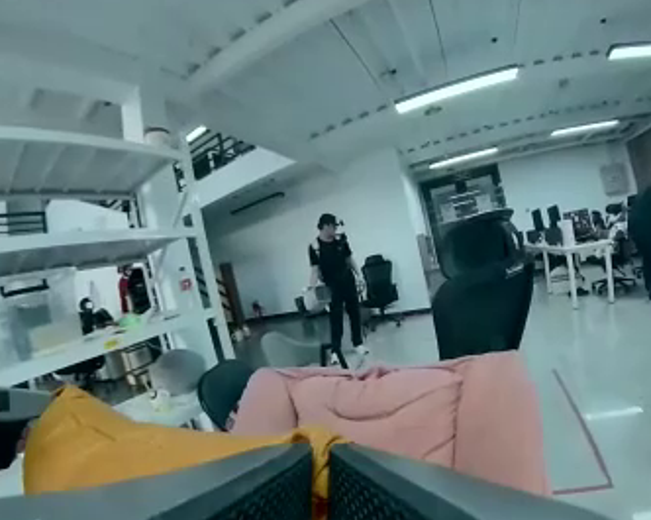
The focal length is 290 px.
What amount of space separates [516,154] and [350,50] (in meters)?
3.881

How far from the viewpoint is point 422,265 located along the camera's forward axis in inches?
179.91

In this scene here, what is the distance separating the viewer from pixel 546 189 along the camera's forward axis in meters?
4.475

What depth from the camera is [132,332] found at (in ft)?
3.358

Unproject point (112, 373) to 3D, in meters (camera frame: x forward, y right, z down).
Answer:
(3.140, -2.754, 1.400)

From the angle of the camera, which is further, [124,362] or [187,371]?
[124,362]

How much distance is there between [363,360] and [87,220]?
15.368 feet

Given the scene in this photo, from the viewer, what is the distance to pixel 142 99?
1737 millimetres

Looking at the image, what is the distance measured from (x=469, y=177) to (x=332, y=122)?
8.925 feet

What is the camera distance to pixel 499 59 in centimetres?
261.4

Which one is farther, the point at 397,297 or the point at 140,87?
the point at 397,297

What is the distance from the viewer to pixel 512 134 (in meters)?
4.317

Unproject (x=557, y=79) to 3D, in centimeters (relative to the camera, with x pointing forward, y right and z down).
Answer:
(286.8, 285.2, -232.8)

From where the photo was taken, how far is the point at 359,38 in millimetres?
2174

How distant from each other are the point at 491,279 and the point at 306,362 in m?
1.301

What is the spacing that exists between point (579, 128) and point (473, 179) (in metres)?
2.021

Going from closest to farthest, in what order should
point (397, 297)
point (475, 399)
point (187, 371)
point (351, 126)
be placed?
1. point (475, 399)
2. point (187, 371)
3. point (351, 126)
4. point (397, 297)

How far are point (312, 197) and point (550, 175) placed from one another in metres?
4.205

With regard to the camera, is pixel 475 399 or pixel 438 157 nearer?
pixel 475 399

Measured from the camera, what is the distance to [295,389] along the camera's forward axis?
664 millimetres

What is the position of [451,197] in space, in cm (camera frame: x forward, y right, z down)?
(496.6, 221.4, -113.5)

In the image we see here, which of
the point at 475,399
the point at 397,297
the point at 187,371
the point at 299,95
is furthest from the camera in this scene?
the point at 397,297

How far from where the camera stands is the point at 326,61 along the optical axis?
7.949 feet
